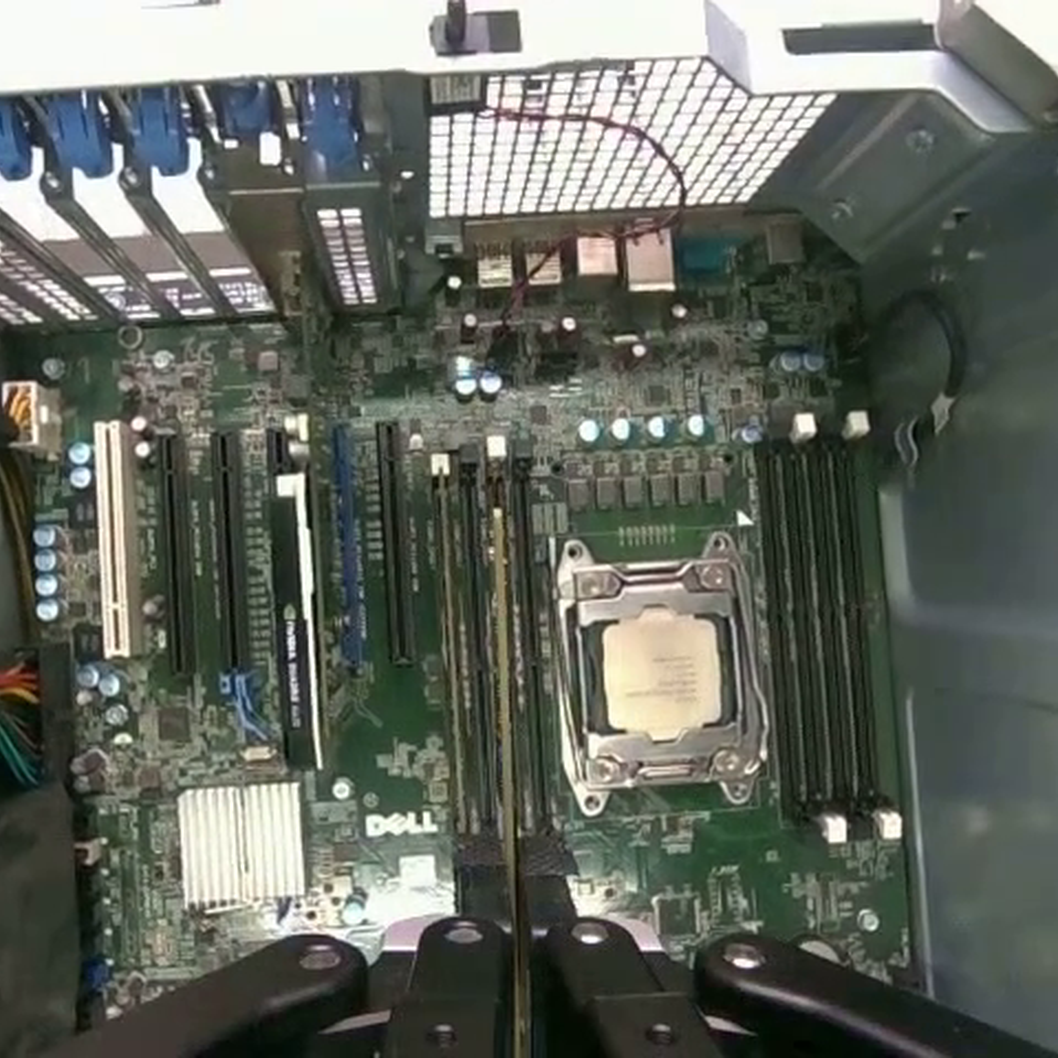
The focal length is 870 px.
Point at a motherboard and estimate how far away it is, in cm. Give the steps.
Position in the image: (362, 655)
Endpoints: (75, 652), (883, 611)
Apparent span = sqrt((883 - 75)**2 + (652 - 611)**2) = 809 px
True span ~ 30.7 cm
Depth = focal length * true span / apparent span = 870 * 30.7 / 809 = 33.0 cm
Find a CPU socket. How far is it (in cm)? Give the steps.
Position in the image: (662, 699)
Endpoints: (649, 562), (668, 784)
Apparent span = sqrt((668 - 649)**2 + (784 - 562)**2) = 223 px
True span ~ 8.4 cm
Depth = focal length * true span / apparent span = 870 * 8.4 / 223 = 32.8 cm
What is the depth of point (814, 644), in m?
0.333
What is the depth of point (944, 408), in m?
0.294
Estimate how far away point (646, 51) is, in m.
0.187
